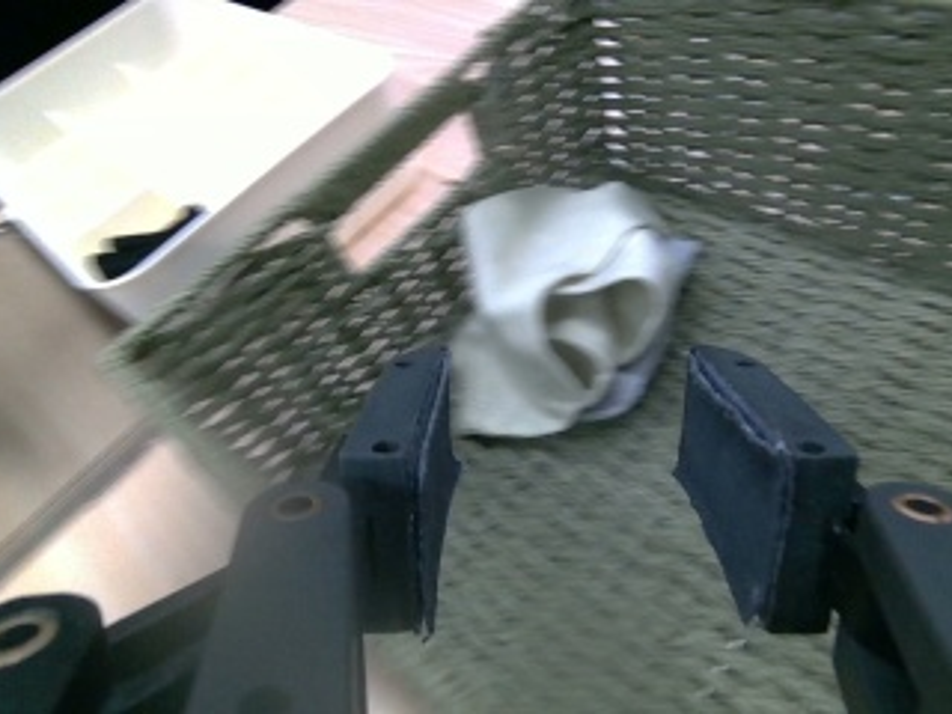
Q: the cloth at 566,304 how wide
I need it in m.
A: 0.079 m.
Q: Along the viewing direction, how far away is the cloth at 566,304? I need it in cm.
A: 25.2 cm.
